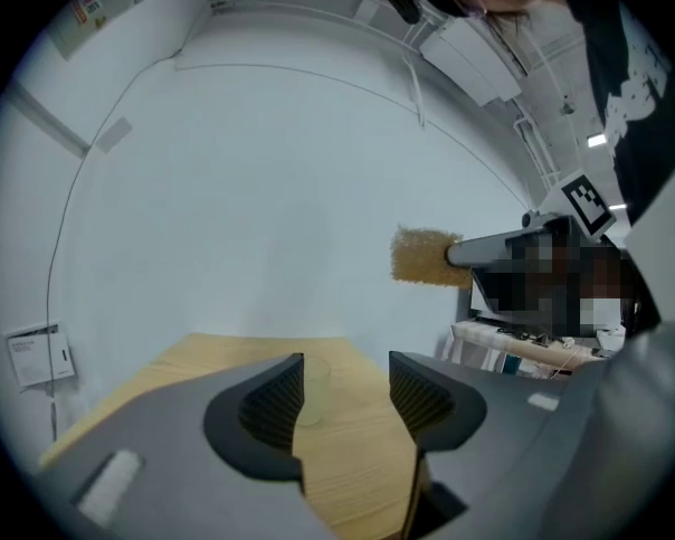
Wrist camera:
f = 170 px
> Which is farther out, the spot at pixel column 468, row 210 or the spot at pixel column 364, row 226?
the spot at pixel column 468, row 210
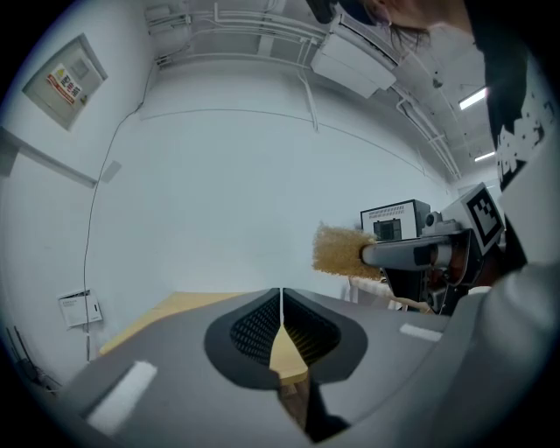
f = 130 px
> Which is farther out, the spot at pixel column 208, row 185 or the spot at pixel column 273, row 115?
the spot at pixel column 273, row 115
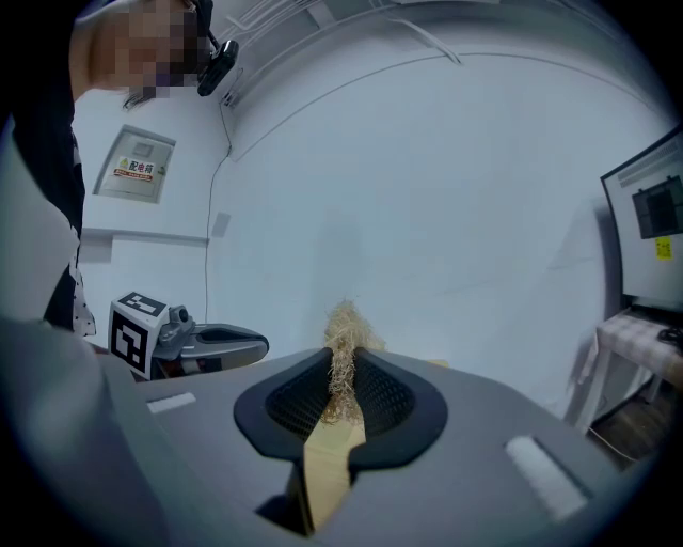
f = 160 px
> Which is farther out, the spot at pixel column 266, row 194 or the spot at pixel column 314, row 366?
the spot at pixel column 266, row 194
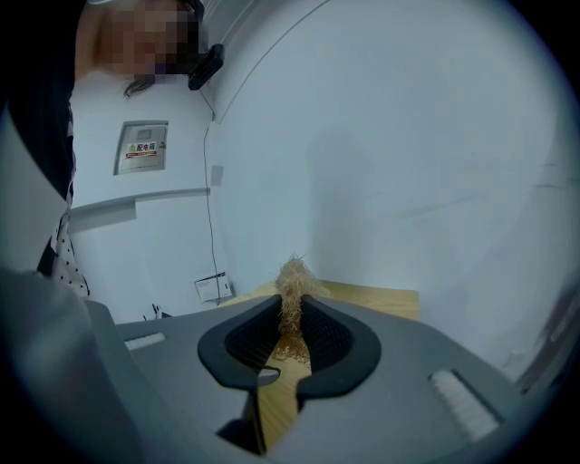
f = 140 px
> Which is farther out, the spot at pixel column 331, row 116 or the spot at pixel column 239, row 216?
the spot at pixel column 239, row 216
